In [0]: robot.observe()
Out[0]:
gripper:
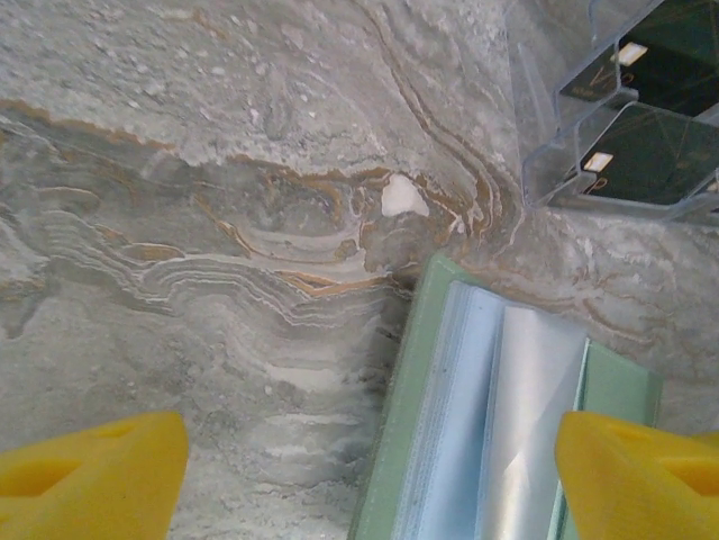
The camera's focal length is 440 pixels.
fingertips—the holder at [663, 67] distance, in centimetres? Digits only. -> 19.2
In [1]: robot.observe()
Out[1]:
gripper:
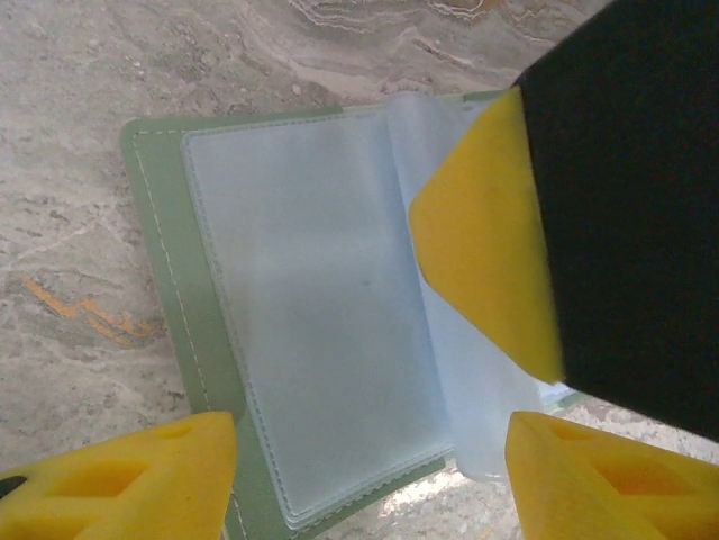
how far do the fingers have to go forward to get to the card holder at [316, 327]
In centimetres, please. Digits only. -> 2.8
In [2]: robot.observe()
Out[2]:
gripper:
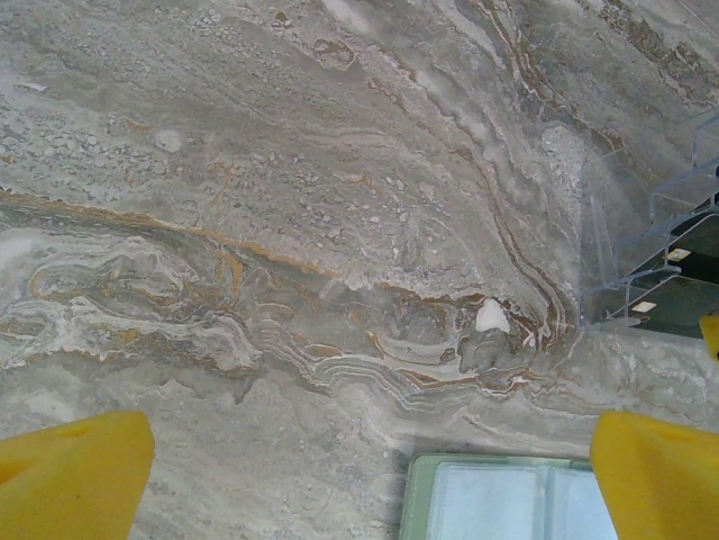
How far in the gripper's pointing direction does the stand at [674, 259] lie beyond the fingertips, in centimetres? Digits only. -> 13.4
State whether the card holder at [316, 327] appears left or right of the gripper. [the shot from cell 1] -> left
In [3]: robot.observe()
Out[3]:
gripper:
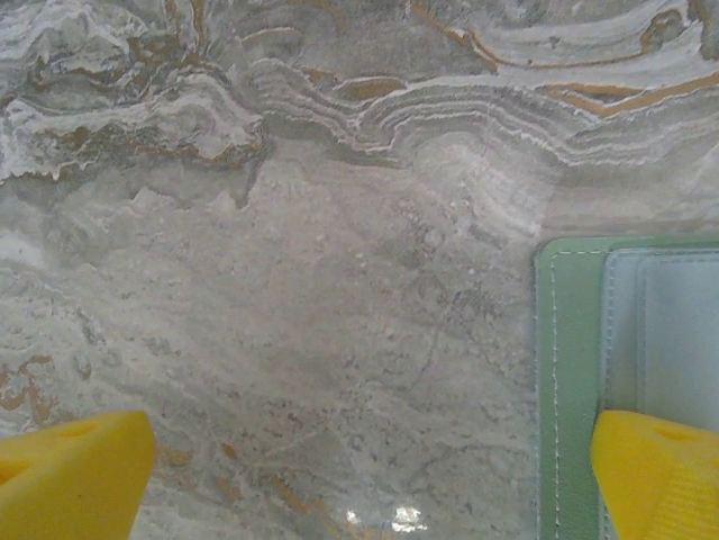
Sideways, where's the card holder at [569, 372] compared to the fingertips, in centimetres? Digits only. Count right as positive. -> 4.4
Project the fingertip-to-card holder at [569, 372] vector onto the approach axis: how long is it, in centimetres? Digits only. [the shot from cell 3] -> 1.0
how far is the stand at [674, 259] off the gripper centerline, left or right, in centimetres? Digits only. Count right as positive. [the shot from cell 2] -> 15.3
